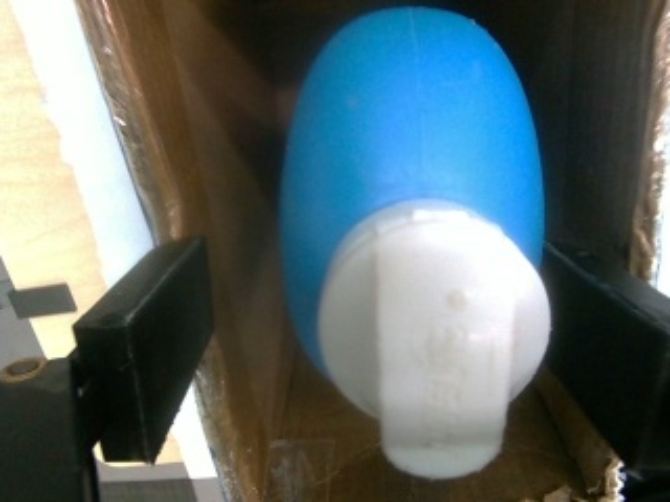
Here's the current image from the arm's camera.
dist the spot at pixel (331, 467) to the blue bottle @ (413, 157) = 9.6 cm
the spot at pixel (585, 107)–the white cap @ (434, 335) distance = 7.4 cm
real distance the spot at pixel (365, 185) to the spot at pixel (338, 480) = 9.2 cm
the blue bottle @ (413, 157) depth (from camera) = 7.3 cm
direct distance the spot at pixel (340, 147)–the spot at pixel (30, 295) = 31.6 cm
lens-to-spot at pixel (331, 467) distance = 12.9 cm
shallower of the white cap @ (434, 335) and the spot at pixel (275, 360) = the white cap @ (434, 335)
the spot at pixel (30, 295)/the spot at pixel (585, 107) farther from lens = the spot at pixel (30, 295)
